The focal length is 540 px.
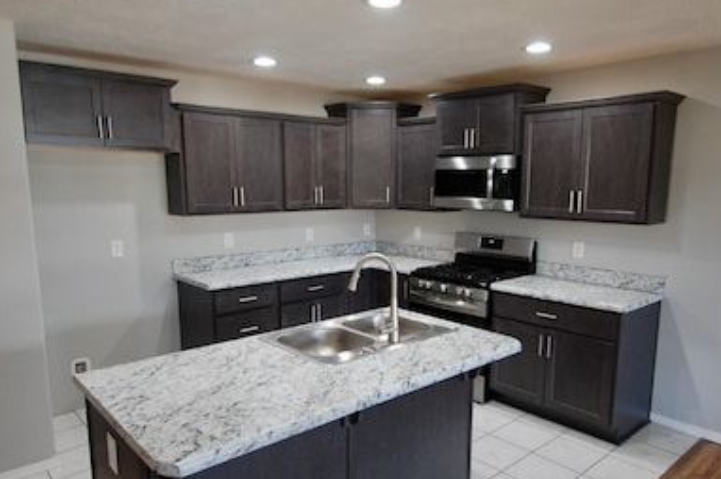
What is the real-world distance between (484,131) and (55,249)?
313 cm

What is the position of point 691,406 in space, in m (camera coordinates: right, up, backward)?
(2.18, -1.10, -3.43)

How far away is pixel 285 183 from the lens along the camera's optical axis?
14.7ft

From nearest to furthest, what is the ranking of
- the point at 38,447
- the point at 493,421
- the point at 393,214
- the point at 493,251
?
the point at 38,447 → the point at 493,421 → the point at 493,251 → the point at 393,214

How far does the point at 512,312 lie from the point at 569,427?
0.84 meters

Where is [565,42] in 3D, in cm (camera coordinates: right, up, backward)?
(119, 114, -311)

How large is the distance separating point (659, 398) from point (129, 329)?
3809 millimetres

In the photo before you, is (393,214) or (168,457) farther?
(393,214)

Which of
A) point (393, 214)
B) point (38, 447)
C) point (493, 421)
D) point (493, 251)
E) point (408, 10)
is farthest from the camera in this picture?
point (393, 214)

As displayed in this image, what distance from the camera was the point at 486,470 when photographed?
3.04 metres

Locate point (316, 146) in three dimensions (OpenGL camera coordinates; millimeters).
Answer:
(-371, 791, -4607)

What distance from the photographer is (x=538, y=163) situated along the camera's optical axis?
3.77 metres

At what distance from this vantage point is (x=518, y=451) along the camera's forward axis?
10.6ft

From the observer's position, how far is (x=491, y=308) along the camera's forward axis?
12.4 feet

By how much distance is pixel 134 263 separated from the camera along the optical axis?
4.02m

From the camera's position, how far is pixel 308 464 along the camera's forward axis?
2.01m

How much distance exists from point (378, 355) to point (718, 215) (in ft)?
7.97

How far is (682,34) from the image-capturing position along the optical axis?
2918mm

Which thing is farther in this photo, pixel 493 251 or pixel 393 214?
pixel 393 214

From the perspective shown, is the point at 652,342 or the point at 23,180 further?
the point at 652,342

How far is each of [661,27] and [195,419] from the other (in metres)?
2.88

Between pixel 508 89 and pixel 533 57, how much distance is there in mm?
373

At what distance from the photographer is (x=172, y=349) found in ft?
14.0
